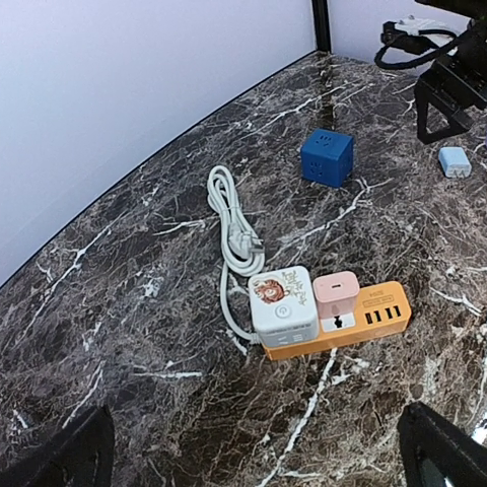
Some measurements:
### What's the image-vertical offset of the blue cube socket at (327, 151) from the gripper's line in the wrist camera? (Unit: millimeters) Tell me briefly.
Go 18 mm up.

### Estimate the left/right move needed to align the gripper with the pink plug. (Unit: millimeters) Tell me briefly.
My estimate is 74 mm to the right.

### For alignment with the orange plastic power strip, what lateral step should the arm take? (Unit: millimeters) Tell me briefly.
About 131 mm to the right, I think.

### Right or left: which way to slide the gripper toward the blue cube socket at (327, 151)? Tell me briefly.
Right, no doubt.

### How far to go forward till I'm level with the pink plug? (Unit: millimeters) Tell me briefly.
Close to 210 mm.

